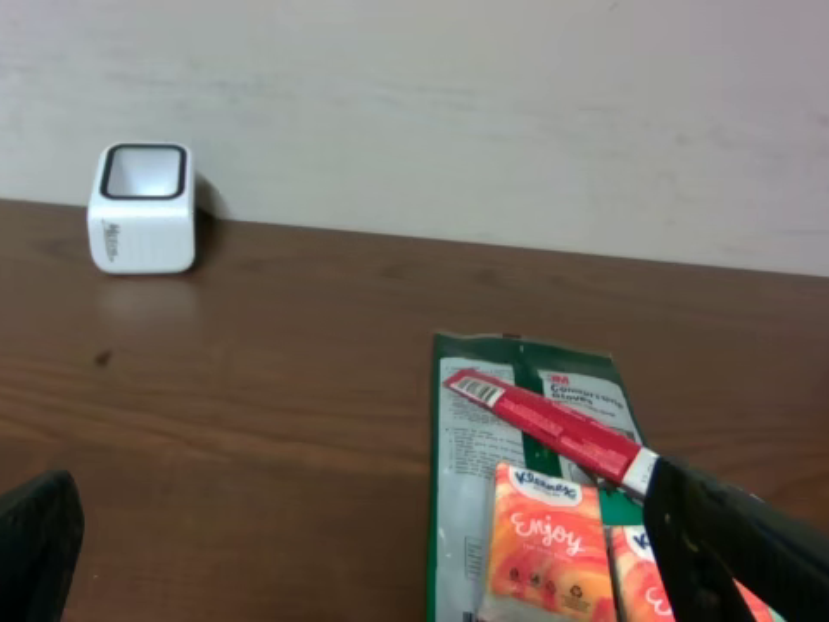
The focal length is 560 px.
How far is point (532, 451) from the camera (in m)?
0.33
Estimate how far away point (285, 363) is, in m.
0.41
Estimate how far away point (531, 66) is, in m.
0.52
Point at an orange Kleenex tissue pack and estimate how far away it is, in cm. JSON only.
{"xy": [548, 581], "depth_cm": 22.5}
